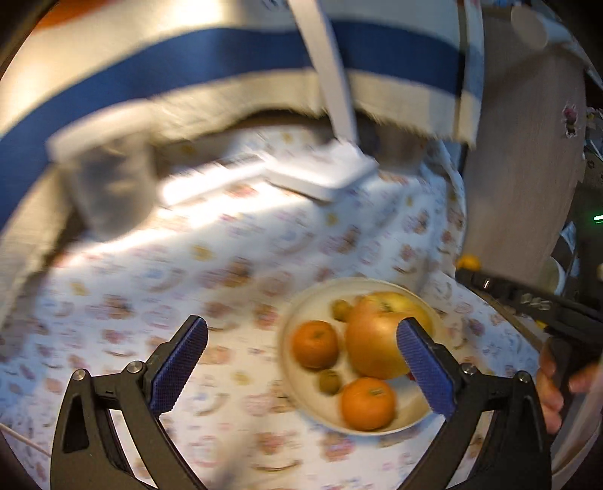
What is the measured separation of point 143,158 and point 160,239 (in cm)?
7.4

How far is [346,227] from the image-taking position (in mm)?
256

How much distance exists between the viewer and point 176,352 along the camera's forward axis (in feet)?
0.254

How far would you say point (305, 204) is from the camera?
0.710ft

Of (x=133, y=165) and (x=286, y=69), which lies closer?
(x=133, y=165)

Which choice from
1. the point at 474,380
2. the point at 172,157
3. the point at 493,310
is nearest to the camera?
the point at 474,380

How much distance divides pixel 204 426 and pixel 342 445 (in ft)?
0.425

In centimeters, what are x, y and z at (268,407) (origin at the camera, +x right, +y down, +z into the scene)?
(-3.1, 14.9, 18.4)

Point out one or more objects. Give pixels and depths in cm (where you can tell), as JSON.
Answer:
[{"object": "blurred clear container", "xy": [112, 188]}, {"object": "big yellow-red apple", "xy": [381, 335], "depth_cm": 16.8}, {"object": "tablecloth", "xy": [188, 271], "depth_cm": 19.3}, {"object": "white desk lamp", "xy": [328, 173], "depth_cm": 21.3}, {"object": "cream plate", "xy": [297, 388], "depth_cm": 19.0}]

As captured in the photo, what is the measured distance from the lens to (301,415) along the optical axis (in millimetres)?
178

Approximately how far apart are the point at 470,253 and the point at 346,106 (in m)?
0.321

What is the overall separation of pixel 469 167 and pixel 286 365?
395mm

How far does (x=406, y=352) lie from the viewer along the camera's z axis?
9.6 cm

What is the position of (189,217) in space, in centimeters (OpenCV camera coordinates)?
(-9.6, -3.0, 18.3)

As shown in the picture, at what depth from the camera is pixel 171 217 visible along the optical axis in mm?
183

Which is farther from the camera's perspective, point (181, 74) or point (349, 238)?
point (349, 238)

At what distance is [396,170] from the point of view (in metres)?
0.289

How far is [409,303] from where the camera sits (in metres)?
0.195
